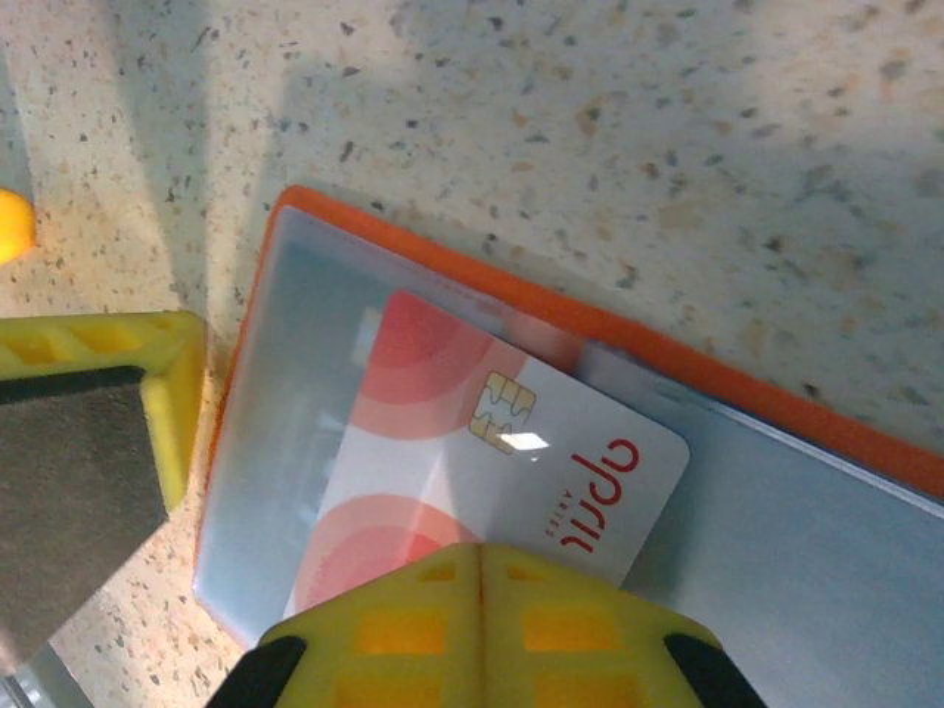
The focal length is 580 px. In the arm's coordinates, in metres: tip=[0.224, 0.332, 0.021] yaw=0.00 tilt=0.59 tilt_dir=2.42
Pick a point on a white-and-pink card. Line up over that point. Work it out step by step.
White-and-pink card: at (487, 428)
Where the gripper would land: (503, 555)
Offset right in the picture ≈ -0.002 m
Offset up in the picture ≈ 0.023 m
Picture right, in the arm's axes = (cos(yaw), sin(yaw)) = (cos(0.00), sin(0.00)) = (1.000, 0.000)
Picture up, in the arm's axes = (-sin(yaw), cos(yaw)) = (0.000, 1.000)
Move = offset right × picture right + offset up × picture up = -0.002 × (1.000, 0.000) + 0.023 × (0.000, 1.000) = (-0.002, 0.023) m
Target = tip + move = (0.224, 0.332) + (-0.002, 0.023) = (0.222, 0.355) m
Length of the move = √((-0.002)² + 0.023²) = 0.023 m
Lined up before the move (within 0.02 m)? 0.023 ≥ 0.02, so no
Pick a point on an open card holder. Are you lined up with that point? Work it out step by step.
Open card holder: at (767, 398)
Where the gripper would land: (503, 555)
Offset right in the picture ≈ 0.040 m
Offset up in the picture ≈ 0.030 m
Picture right, in the arm's axes = (cos(yaw), sin(yaw)) = (cos(0.00), sin(0.00)) = (1.000, 0.000)
Picture up, in the arm's axes = (-sin(yaw), cos(yaw)) = (0.000, 1.000)
Move = offset right × picture right + offset up × picture up = 0.040 × (1.000, 0.000) + 0.030 × (0.000, 1.000) = (0.040, 0.030) m
Target = tip + move = (0.224, 0.332) + (0.040, 0.030) = (0.264, 0.362) m
Length of the move = √(0.040² + 0.030²) = 0.050 m
Lined up (within 0.02 m)? 0.050 ≥ 0.02, so no
